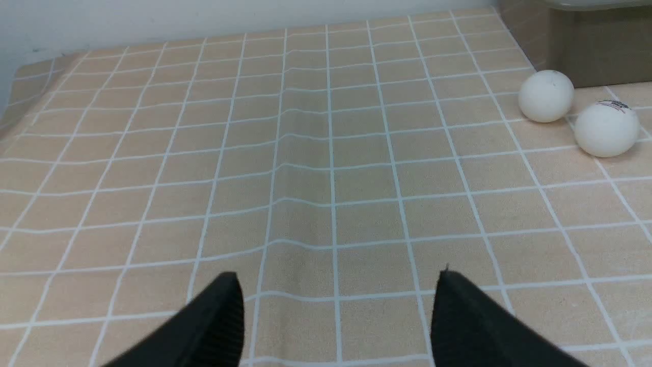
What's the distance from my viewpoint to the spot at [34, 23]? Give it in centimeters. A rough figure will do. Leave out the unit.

57

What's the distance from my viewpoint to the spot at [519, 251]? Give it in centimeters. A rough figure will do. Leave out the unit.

29

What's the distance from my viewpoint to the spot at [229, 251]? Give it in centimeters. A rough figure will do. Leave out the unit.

31

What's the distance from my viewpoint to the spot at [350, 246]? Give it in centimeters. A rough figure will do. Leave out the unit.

30

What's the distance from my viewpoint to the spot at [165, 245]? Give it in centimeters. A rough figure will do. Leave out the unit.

32

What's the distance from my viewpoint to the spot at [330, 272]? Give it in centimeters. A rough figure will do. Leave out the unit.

29

